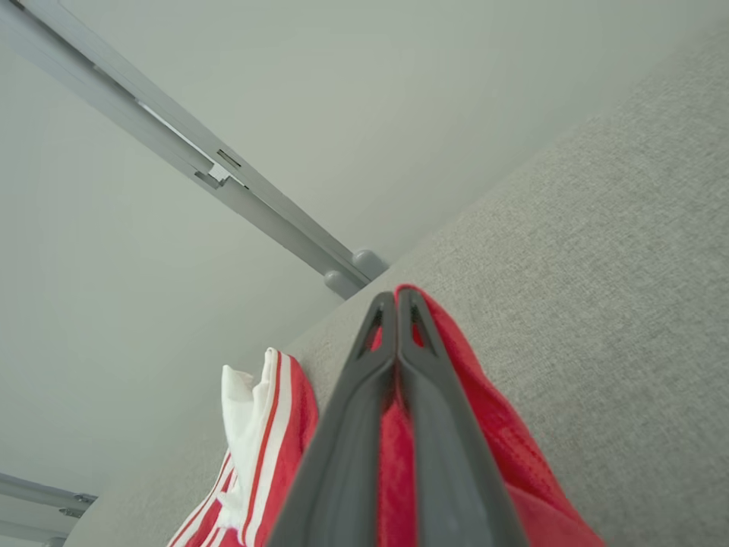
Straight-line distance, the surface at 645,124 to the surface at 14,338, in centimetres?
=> Just about 97.3 cm.
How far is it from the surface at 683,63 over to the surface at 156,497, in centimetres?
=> The distance is about 56.5 cm.
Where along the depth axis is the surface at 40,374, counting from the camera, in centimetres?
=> Its depth is about 76.0 cm.
